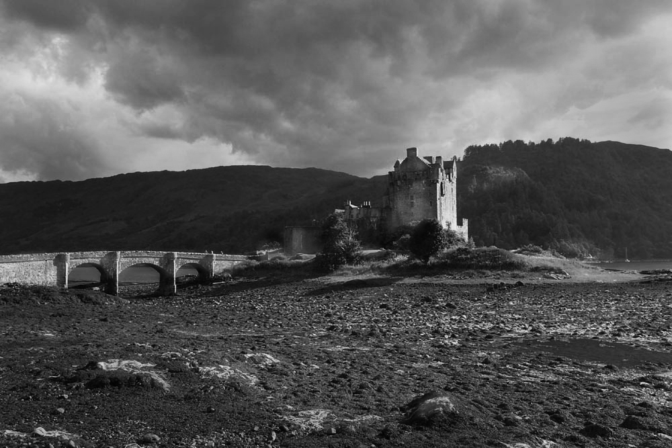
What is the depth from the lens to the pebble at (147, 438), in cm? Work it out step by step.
Edges: (138, 440), (160, 438)
Real size parallel to the image plane ≈ 37.7 cm
Size in pixels = sqrt((160 - 138)^2 + (440 - 438)^2) = 22 px
Focal length ≈ 520 px
Depth = focal length * real size / size in pixels = 520 * 37.7 / 22 = 891.1 cm
